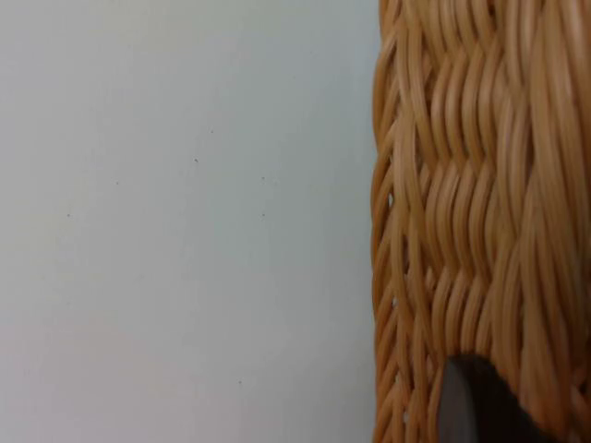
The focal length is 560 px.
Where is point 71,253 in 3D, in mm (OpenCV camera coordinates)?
(-81, 8, 203)

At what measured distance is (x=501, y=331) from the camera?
10.6 centimetres

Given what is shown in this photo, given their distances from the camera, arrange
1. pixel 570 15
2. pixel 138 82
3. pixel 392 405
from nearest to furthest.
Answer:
pixel 570 15 → pixel 392 405 → pixel 138 82

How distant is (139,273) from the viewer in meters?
0.216

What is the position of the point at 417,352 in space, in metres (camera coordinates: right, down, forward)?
(0.029, 0.029, 0.139)

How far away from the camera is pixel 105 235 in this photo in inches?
8.22

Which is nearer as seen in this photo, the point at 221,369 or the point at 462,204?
the point at 462,204

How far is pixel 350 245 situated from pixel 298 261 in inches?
1.13

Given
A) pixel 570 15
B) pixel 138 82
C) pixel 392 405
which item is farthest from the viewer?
pixel 138 82

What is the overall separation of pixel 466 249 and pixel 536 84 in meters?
0.040

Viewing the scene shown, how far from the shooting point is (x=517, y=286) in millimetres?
103

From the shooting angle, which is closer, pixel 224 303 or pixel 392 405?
pixel 392 405

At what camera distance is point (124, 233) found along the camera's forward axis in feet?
0.689

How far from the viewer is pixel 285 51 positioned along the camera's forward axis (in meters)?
0.243

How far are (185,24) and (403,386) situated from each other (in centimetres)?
15.7

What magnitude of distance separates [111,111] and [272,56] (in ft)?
0.237

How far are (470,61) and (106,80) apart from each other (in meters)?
0.137

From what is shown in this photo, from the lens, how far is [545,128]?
3.68 inches

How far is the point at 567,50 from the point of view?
0.092 meters

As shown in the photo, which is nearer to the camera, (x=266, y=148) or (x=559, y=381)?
(x=559, y=381)

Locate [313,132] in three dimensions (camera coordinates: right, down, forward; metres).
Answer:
(0.006, -0.044, 0.252)

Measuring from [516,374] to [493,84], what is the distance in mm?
57

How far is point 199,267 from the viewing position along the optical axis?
0.749 ft
